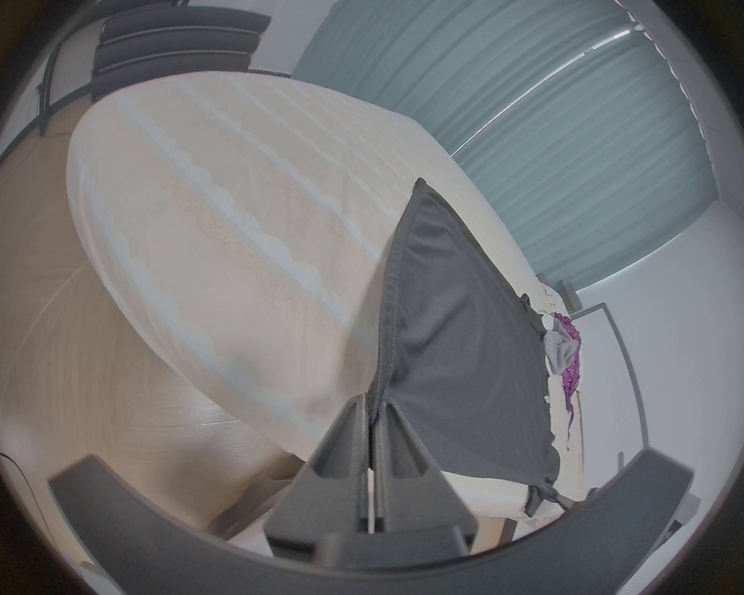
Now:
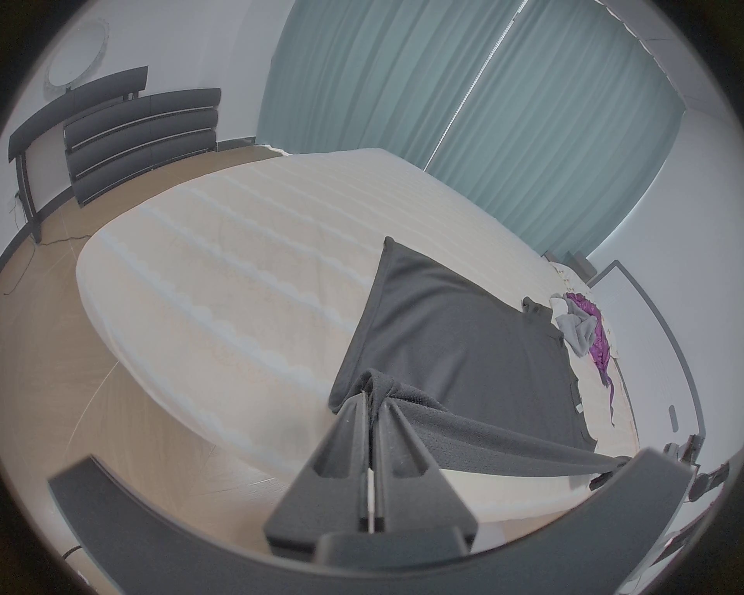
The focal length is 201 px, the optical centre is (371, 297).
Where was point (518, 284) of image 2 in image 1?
[518, 282]
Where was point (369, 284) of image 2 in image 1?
[394, 217]
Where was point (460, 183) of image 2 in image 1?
[480, 180]
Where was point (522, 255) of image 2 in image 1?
[521, 264]
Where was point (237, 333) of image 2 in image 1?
[236, 205]
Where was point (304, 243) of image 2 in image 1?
[333, 155]
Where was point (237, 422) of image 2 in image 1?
[200, 314]
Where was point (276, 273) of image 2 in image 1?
[298, 167]
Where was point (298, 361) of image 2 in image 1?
[304, 259]
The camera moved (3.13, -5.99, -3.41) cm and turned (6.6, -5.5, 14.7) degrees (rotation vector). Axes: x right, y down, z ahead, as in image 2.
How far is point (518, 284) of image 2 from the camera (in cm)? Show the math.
Same point in image 1: (518, 282)
Lens distortion: too large to triangulate
Estimated depth ~ 55.3 cm
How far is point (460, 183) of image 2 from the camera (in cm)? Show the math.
Same point in image 1: (480, 180)
Lens distortion: too large to triangulate
Estimated depth ~ 137.9 cm
